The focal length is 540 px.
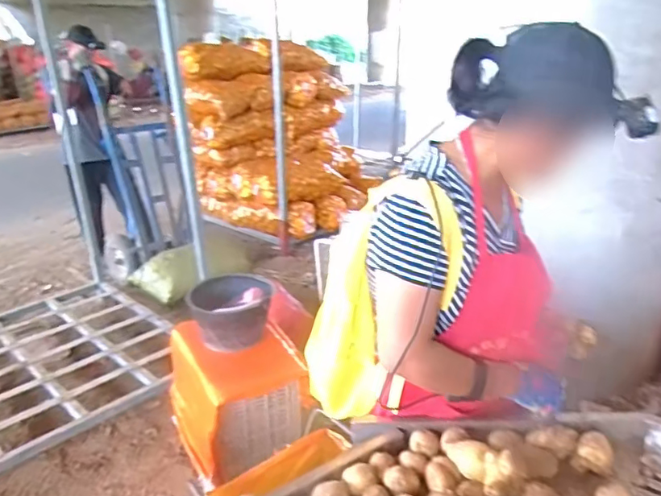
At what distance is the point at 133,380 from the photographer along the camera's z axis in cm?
247.9

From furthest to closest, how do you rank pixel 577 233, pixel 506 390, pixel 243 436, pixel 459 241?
pixel 577 233
pixel 243 436
pixel 506 390
pixel 459 241

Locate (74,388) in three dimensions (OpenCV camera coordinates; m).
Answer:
(-1.165, 0.641, 2.458)

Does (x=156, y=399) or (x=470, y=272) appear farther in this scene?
(x=156, y=399)

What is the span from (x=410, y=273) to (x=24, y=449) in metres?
1.930

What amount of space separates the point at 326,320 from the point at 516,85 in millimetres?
560

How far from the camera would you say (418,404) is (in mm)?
1053

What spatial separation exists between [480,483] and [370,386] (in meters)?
0.289

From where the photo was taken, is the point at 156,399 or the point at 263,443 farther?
the point at 156,399

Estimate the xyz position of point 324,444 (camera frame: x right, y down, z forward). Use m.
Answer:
(-0.014, 0.450, 1.232)

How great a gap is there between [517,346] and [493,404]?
0.122 m

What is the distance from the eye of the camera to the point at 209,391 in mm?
1696

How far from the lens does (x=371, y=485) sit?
943 millimetres

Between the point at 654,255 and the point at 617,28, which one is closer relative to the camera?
the point at 617,28

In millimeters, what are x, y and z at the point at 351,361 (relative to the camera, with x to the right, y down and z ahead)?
(44, 232, 1106)

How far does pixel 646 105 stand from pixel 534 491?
0.688 m

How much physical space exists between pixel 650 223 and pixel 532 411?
5.422 feet

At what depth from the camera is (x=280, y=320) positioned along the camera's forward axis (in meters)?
2.937

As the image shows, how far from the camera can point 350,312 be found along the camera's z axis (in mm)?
1065

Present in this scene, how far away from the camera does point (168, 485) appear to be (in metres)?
2.031

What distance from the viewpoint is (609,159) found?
2.188 m

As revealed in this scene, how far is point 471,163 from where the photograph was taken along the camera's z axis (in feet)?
3.208

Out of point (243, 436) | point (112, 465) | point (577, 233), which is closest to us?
point (243, 436)
